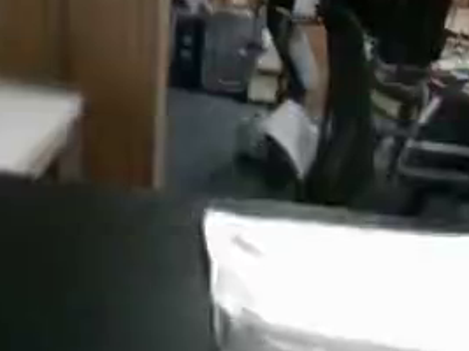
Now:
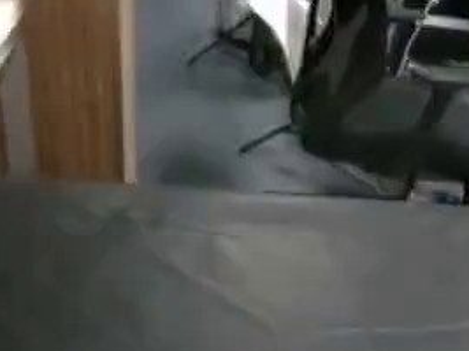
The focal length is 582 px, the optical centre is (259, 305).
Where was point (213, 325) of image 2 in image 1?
[208, 250]
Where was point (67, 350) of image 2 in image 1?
[118, 252]
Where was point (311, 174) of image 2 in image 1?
hidden
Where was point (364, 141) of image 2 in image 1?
hidden
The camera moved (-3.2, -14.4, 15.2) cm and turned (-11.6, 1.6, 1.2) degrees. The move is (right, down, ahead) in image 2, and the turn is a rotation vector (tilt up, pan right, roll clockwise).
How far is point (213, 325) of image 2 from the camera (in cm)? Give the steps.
Same point in image 1: (208, 250)
Lens distortion: small
Without the rotation = (208, 250) rotated by (11.6, -1.6, -1.2) degrees = (187, 128)
Disparity in y = 128 - 325 = -197 px
Pixels from centre = 128 - 305 = -177 px
Depth = (focal length * move down - pixels from centre * move ahead) / disparity = (582 * (-14.4) - (-177) * 15.2) / (-197) = (-8380.8 - (-2690.4)) / (-197) = -5690.4 / (-197) = 28.9 cm
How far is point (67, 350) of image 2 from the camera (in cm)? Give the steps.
Same point in image 1: (118, 252)
Lens distortion: small
Without the rotation = (118, 252) rotated by (11.6, -1.6, -1.2) degrees = (92, 132)
Disparity in y = 132 - 350 = -218 px
Pixels from centre = 132 - 305 = -173 px
Depth = (focal length * move down - pixels from centre * move ahead) / disparity = (582 * (-14.4) - (-173) * 15.2) / (-218) = (-8380.8 - (-2629.6)) / (-218) = -5751.2 / (-218) = 26.4 cm
